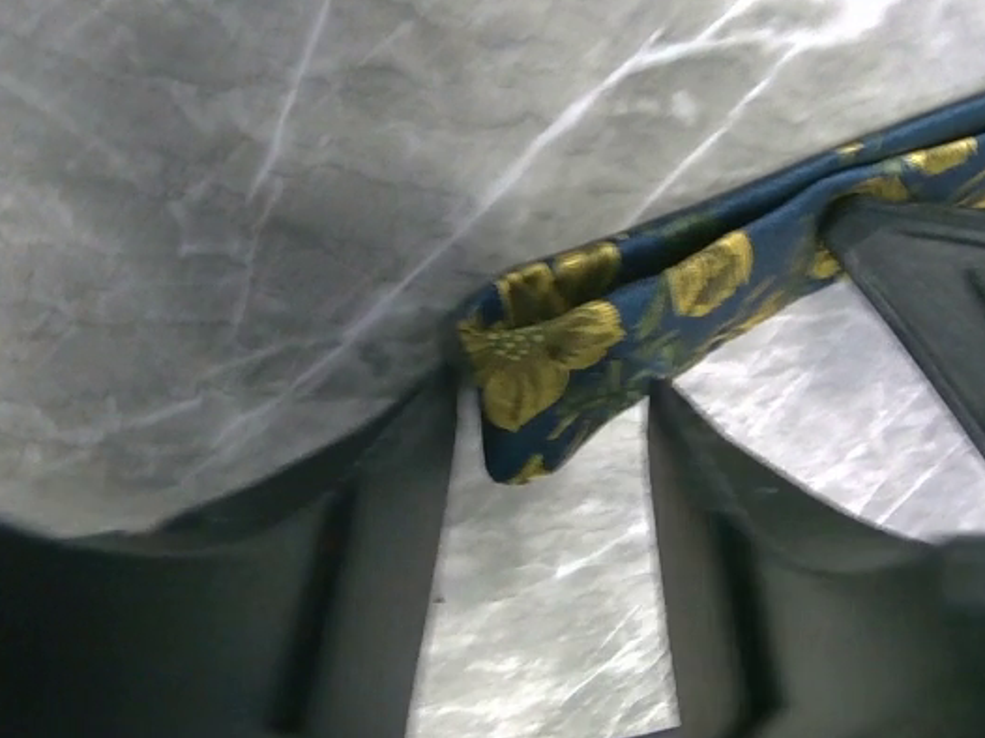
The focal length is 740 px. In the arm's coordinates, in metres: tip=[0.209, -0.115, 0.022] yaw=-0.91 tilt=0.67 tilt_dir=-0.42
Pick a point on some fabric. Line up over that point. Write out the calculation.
Fabric: at (564, 343)
Where the gripper would land: (550, 389)
Error right in the image ≈ -0.001 m
Error up in the image ≈ 0.017 m
Image right, in the arm's axes = (cos(yaw), sin(yaw)) = (cos(-0.91), sin(-0.91)) = (0.614, -0.790)
Image up, in the arm's axes = (-sin(yaw), cos(yaw)) = (0.790, 0.614)
Move = error right × image right + error up × image up = -0.001 × (0.614, -0.790) + 0.017 × (0.790, 0.614) = (0.013, 0.011) m
Target = tip + move = (0.209, -0.115) + (0.013, 0.011) = (0.222, -0.104) m
Length of the move = √(0.013² + 0.011²) = 0.017 m
Lined up before moving (within 0.02 m)? 0.017 < 0.02, so yes
